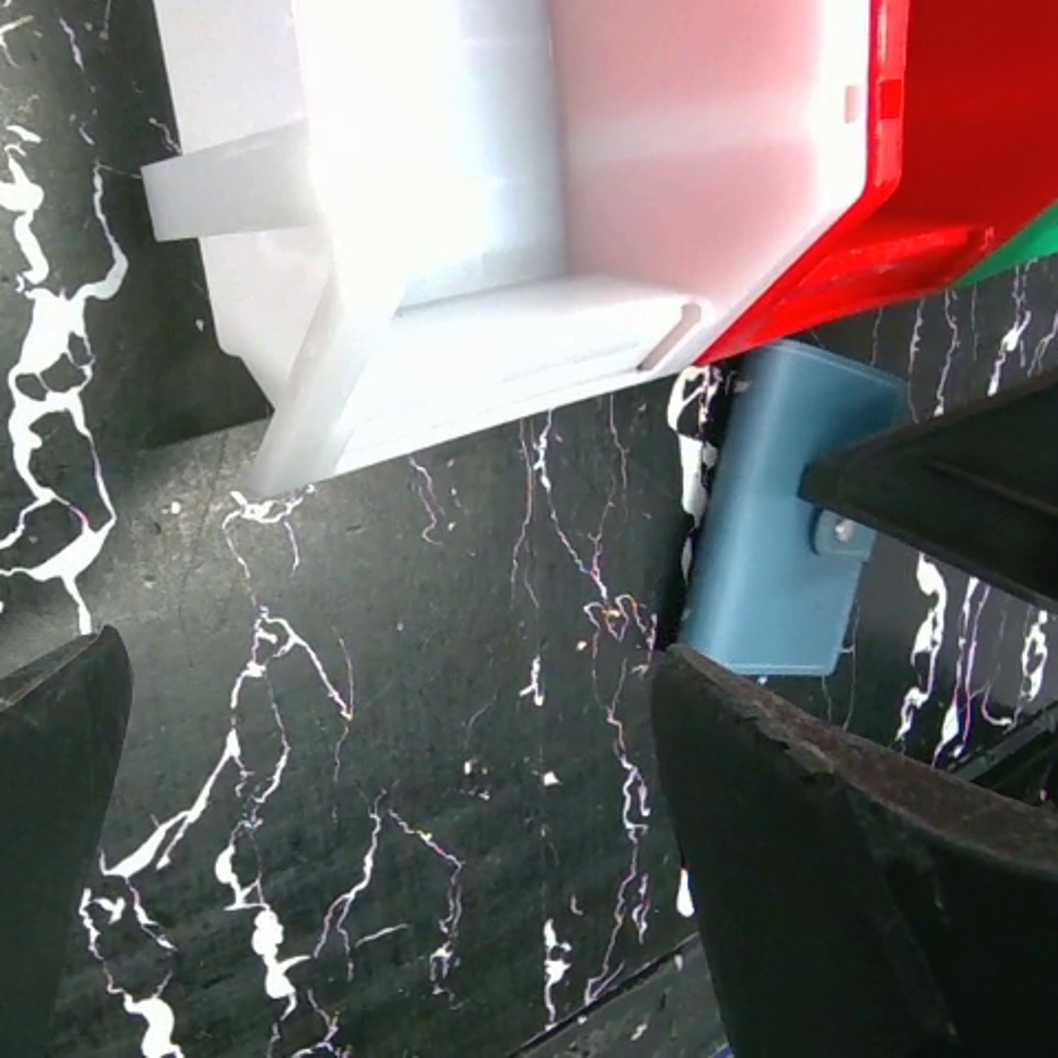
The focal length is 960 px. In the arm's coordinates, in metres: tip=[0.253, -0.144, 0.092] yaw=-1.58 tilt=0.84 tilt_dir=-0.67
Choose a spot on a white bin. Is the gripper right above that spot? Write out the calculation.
White bin: pixel (494, 188)
Where the gripper would land: (190, 547)
Gap right in the image ~ 0.082 m
Gap up in the image ~ 0.079 m
Image right, in the arm's axes = (cos(yaw), sin(yaw)) = (cos(-1.58), sin(-1.58)) = (-0.009, -1.000)
Image up, in the arm's axes = (-sin(yaw), cos(yaw)) = (1.000, -0.009)
Move = gap right * image right + gap up * image up = 0.082 * (-0.009, -1.000) + 0.079 * (1.000, -0.009) = (0.078, -0.083) m
New position = tip + move = (0.253, -0.144) + (0.078, -0.083) = (0.331, -0.227) m
Distance to move = sqrt(0.078**2 + (-0.083)**2) = 0.114 m
Lined up (within 0.02 m)? 0.114 >= 0.02, so no
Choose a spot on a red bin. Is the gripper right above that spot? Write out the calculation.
Red bin: pixel (1008, 82)
Where the gripper would land: (190, 547)
Gap right in the image ~ 0.219 m
Gap up in the image ~ 0.111 m
Image right, in the arm's axes = (cos(yaw), sin(yaw)) = (cos(-1.58), sin(-1.58)) = (-0.009, -1.000)
Image up, in the arm's axes = (-sin(yaw), cos(yaw)) = (1.000, -0.009)
Move = gap right * image right + gap up * image up = 0.219 * (-0.009, -1.000) + 0.111 * (1.000, -0.009) = (0.109, -0.220) m
New position = tip + move = (0.253, -0.144) + (0.109, -0.220) = (0.362, -0.364) m
Distance to move = sqrt(0.109**2 + (-0.220)**2) = 0.246 m
Lined up (within 0.02 m)? 0.246 >= 0.02, so no
